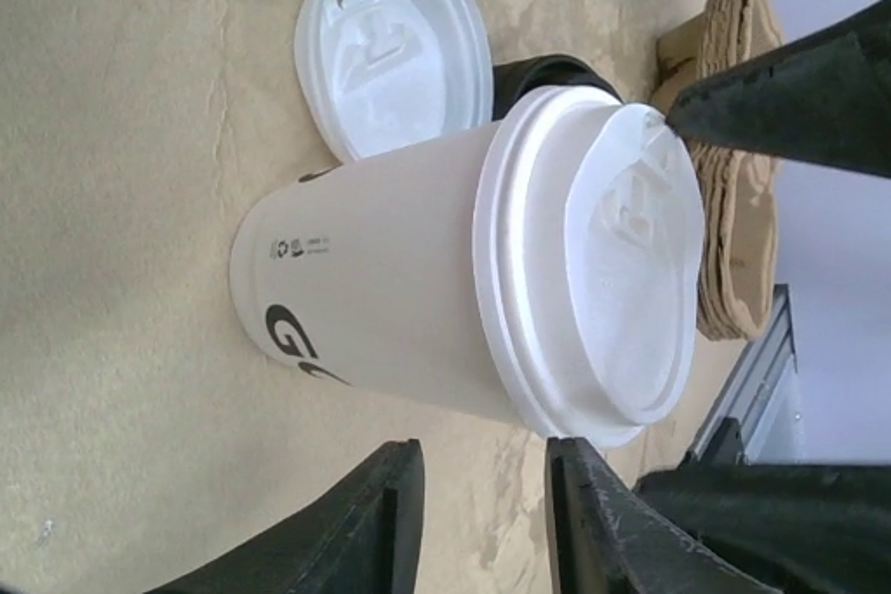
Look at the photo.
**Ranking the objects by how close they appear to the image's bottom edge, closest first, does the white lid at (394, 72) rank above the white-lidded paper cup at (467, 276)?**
no

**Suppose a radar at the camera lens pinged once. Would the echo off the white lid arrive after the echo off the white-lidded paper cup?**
yes

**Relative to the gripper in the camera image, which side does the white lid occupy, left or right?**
left

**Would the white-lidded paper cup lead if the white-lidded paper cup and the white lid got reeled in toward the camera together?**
yes

